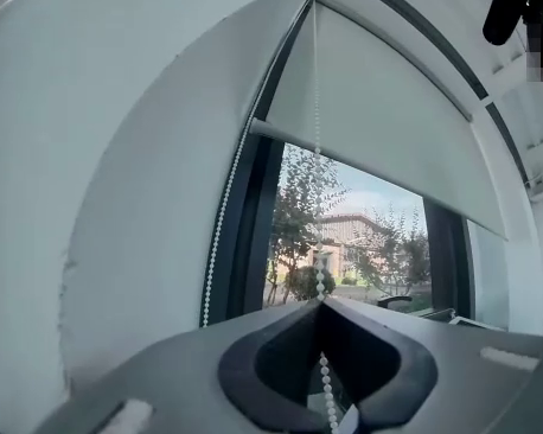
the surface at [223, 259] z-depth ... 25.0 centimetres.
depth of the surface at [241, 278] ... 28.0 centimetres.
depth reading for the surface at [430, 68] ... 69.6 centimetres.
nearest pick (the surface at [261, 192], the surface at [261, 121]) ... The surface at [261, 121].
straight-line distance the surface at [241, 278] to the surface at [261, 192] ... 14.8 centimetres.
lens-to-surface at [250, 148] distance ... 29.9 centimetres.
